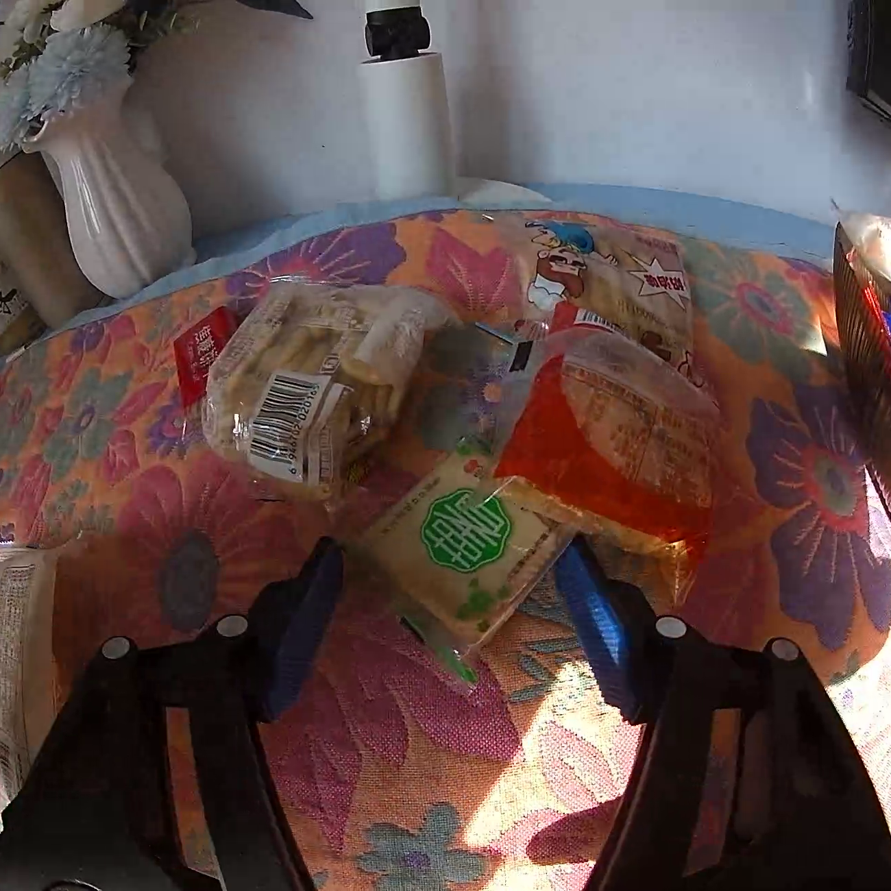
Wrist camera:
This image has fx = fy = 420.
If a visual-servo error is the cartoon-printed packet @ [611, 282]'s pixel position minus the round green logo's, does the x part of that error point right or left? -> right
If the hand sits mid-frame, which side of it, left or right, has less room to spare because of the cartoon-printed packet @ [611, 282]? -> right
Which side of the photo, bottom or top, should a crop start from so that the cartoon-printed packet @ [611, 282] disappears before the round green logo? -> top
